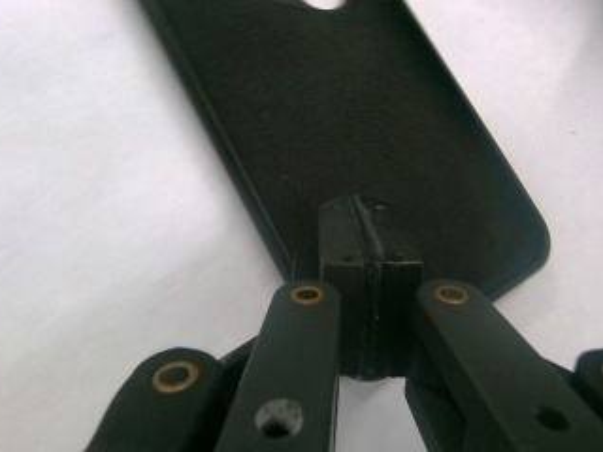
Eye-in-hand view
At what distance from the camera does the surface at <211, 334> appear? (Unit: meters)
~0.101 m
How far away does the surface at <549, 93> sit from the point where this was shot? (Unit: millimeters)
~154 mm
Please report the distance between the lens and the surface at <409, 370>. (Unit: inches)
~2.9 in
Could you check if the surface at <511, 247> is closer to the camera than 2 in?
no
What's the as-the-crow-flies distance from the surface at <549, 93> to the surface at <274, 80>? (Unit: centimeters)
~11.1 cm
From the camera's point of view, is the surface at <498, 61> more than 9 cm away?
yes
